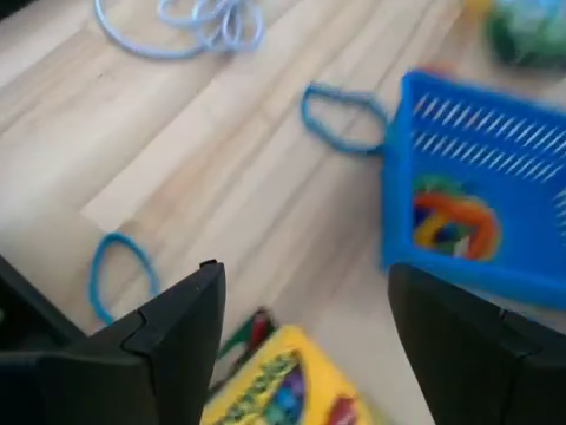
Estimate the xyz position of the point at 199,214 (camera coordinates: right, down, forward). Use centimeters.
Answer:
(-4.7, 0.1, 21.6)

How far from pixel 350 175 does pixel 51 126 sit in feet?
0.60

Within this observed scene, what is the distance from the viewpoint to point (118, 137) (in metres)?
0.23

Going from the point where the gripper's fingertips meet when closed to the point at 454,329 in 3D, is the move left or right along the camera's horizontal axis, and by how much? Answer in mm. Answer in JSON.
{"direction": "right", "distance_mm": 26}

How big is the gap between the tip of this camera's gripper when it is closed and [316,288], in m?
0.10

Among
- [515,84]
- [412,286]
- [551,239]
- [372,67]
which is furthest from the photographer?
[515,84]

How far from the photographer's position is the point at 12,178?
0.20 m

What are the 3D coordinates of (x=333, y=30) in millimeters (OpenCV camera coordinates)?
(40, -145, 306)

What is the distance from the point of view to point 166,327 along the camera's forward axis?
68 millimetres

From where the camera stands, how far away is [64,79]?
9.25 inches

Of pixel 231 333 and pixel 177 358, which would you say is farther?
pixel 231 333

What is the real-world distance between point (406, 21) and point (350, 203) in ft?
0.63

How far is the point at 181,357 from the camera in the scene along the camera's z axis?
2.77 inches

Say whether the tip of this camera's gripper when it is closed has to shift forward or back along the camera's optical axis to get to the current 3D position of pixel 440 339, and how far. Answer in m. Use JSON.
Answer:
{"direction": "back", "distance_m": 0.030}

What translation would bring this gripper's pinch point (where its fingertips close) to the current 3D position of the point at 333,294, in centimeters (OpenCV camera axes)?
(2.0, 2.5, 10.3)

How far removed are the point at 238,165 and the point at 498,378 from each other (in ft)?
0.63

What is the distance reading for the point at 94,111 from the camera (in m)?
0.23

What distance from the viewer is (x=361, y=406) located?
165 mm

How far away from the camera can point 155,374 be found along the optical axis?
6.0 centimetres

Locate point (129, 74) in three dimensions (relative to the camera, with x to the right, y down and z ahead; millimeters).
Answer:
(-100, -90, 246)

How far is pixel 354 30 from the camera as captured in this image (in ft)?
1.02

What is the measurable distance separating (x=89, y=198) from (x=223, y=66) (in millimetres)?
129

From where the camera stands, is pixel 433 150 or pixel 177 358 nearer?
pixel 177 358

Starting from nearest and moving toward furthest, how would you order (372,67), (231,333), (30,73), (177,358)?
(177,358) < (231,333) < (30,73) < (372,67)

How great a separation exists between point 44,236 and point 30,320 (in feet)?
0.17

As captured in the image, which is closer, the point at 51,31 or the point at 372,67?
the point at 51,31

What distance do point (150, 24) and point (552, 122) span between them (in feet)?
0.88
